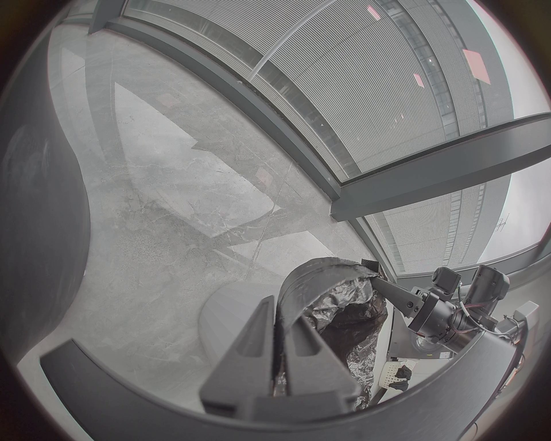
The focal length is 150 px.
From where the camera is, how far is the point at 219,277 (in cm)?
28.1

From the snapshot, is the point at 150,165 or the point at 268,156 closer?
the point at 150,165

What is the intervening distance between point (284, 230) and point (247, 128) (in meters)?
0.34

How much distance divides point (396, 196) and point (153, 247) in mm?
668

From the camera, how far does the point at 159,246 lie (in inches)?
8.66

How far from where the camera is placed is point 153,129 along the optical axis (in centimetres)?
23.6

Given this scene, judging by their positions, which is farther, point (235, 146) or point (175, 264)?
point (235, 146)

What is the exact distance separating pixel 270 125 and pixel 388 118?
393 mm

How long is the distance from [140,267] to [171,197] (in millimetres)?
139

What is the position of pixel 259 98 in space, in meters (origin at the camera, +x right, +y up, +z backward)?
(-0.057, 0.424, -0.419)

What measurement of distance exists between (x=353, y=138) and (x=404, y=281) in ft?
5.50

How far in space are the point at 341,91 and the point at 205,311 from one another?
659 millimetres

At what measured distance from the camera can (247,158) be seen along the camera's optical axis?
39.3 centimetres

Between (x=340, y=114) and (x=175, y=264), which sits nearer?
(x=175, y=264)

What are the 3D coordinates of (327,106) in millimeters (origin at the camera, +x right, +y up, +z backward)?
(169, 375, -397)

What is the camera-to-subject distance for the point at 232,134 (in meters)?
0.38

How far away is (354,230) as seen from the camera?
0.76 metres

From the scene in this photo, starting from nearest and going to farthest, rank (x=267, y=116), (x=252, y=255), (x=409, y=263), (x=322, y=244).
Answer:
(x=252, y=255), (x=267, y=116), (x=322, y=244), (x=409, y=263)

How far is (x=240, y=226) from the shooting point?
1.106 ft

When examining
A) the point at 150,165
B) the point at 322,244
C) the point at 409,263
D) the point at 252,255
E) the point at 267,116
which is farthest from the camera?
the point at 409,263

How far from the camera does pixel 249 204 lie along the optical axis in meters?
0.37

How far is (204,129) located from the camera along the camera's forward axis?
0.32 meters

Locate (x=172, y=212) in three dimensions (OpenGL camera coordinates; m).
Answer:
(-0.195, 0.017, -0.247)
